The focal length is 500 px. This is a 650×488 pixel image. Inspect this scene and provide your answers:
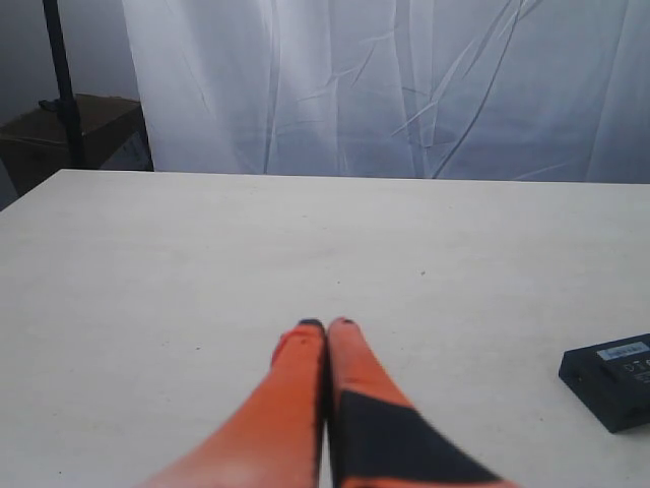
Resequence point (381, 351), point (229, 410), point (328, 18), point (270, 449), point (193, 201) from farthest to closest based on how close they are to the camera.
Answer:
point (328, 18) → point (193, 201) → point (381, 351) → point (229, 410) → point (270, 449)

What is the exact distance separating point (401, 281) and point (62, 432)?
0.297 metres

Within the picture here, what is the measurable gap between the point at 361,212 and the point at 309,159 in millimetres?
247

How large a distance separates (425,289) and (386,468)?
0.413m

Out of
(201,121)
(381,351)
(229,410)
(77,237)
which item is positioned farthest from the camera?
(201,121)

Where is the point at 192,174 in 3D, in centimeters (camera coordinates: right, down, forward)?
(-18.3, -6.5, 69.8)

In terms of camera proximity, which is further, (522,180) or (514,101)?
(522,180)

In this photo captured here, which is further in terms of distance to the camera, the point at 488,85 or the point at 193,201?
the point at 488,85

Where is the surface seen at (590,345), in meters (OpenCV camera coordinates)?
(0.213, 0.099, 0.402)

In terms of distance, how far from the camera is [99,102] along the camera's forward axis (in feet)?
3.112

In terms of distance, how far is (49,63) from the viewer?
84.7 cm

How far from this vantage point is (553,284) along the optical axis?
0.474m

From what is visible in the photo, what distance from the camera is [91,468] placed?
1.000ft

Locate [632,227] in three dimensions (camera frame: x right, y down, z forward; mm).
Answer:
(350, 7, 572)

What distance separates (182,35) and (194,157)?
18.6 cm

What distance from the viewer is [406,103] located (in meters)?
0.770

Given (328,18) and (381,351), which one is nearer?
(381,351)

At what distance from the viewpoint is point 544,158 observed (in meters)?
0.793

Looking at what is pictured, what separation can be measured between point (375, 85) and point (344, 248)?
0.335m

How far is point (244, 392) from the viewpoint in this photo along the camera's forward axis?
1.166ft

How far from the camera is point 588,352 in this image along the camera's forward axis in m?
0.358

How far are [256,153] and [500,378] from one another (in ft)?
1.808

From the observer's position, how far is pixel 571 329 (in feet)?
1.371
